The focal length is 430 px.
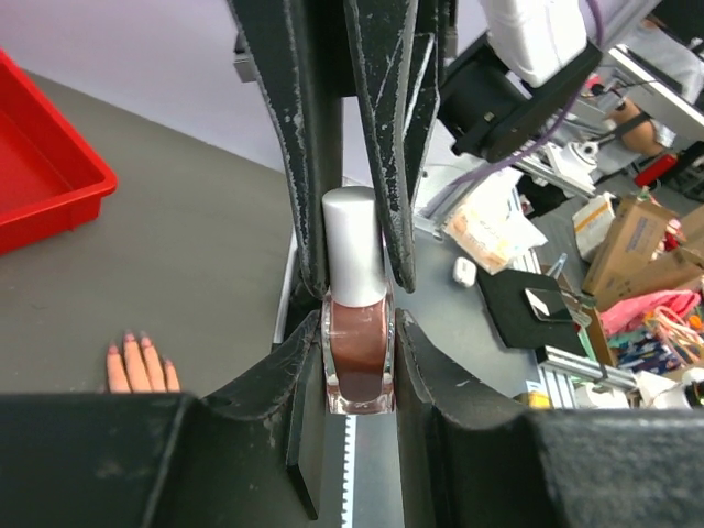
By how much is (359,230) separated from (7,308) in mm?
518

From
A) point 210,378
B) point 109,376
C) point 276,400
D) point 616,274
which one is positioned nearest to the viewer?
point 276,400

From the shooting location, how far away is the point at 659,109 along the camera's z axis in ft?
2.825

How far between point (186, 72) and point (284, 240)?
30.8 centimetres

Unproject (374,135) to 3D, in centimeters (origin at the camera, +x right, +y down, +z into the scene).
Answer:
(0.4, -3.1, 10.5)

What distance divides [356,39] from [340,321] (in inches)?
2.77

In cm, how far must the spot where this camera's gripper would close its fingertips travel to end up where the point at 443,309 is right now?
65.6

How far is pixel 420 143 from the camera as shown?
143 millimetres

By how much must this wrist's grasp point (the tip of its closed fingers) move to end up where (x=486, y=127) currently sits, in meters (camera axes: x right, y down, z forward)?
(0.117, -0.145, 0.243)

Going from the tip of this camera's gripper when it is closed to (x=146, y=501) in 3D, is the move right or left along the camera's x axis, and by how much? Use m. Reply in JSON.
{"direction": "left", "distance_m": 0.017}

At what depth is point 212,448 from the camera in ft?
0.152

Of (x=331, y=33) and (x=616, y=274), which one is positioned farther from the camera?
(x=616, y=274)

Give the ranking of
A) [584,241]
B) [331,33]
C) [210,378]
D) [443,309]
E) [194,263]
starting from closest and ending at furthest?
[331,33], [210,378], [194,263], [443,309], [584,241]

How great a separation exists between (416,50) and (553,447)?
126 mm

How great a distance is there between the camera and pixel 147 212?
60.7cm

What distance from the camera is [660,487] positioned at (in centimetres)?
2.9

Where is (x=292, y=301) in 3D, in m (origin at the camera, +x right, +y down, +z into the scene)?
(-0.095, 0.054, 0.623)

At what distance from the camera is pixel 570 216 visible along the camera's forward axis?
3.199 metres

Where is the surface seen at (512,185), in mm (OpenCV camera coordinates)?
(346, -178, 960)

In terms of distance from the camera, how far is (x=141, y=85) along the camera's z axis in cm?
69.2

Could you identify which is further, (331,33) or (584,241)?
(584,241)

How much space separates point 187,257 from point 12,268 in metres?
0.193

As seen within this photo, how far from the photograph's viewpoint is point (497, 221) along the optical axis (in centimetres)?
89.6

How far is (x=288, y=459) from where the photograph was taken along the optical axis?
7.3cm

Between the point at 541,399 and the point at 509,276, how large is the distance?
288 mm

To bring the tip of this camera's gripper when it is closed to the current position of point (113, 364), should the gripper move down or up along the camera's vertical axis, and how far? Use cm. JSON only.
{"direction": "down", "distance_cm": 9.0}
